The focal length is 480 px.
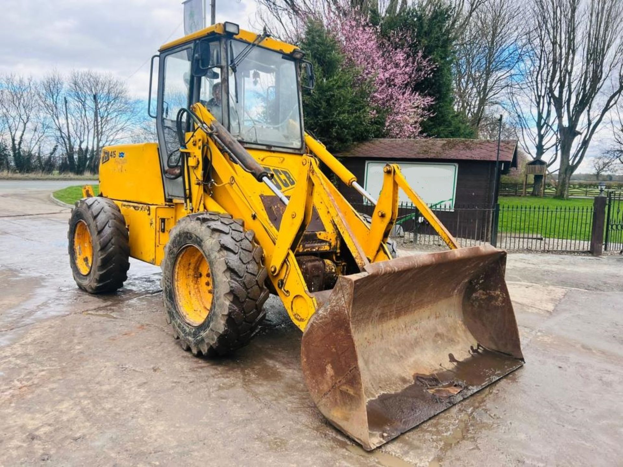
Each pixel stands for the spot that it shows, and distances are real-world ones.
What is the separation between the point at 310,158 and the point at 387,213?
0.85 meters

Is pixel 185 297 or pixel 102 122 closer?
pixel 185 297

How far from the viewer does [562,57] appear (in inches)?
1136

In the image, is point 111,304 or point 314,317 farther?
point 111,304

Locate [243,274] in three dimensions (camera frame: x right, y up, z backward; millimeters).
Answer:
(-503, -303, -3582)

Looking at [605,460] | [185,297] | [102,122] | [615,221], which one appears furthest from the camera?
[102,122]

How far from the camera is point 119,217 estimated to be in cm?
557

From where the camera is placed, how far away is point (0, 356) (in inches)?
154

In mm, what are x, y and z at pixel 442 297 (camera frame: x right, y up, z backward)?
(1094, -538, -4027)

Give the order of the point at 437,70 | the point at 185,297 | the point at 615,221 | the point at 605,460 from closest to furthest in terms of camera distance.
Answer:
the point at 605,460
the point at 185,297
the point at 615,221
the point at 437,70

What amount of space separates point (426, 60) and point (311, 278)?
56.1 ft

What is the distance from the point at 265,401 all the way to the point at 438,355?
4.58 feet

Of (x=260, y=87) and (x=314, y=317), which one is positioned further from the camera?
(x=260, y=87)

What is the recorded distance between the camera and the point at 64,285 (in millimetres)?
6320

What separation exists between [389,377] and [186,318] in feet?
5.97

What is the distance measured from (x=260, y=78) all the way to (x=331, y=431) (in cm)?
349

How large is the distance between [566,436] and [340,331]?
1.60 m

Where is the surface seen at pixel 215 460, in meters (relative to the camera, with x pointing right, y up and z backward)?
(-0.53, -1.24, -2.63)

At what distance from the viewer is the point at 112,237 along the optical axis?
5395mm

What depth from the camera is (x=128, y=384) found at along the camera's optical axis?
3506 mm

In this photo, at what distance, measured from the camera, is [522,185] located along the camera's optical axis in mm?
40719

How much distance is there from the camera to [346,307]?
2.85 m

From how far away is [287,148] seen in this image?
16.5 ft
